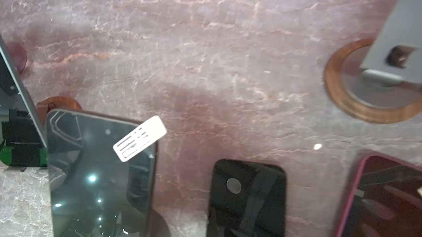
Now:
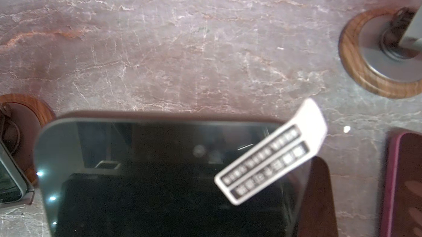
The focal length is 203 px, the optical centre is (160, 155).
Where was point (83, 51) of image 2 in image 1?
[110, 68]
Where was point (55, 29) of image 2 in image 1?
[93, 52]
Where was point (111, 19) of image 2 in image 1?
[133, 45]
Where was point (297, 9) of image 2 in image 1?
[289, 38]
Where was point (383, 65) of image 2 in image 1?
[362, 91]
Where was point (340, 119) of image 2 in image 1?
[312, 137]
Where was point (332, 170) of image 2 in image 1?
[295, 181]
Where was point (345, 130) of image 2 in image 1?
[316, 148]
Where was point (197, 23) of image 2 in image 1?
[198, 49]
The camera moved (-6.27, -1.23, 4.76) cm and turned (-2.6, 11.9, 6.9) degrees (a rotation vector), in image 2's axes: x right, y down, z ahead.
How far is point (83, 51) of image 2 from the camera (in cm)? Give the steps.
In image 1: (110, 68)
Lens distortion: small, but non-square pixels can throw off triangulation
Depth by eye: about 21.6 cm
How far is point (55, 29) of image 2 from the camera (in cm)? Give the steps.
In image 1: (93, 52)
Lens distortion: small, but non-square pixels can throw off triangulation
Depth by eye: about 22.3 cm
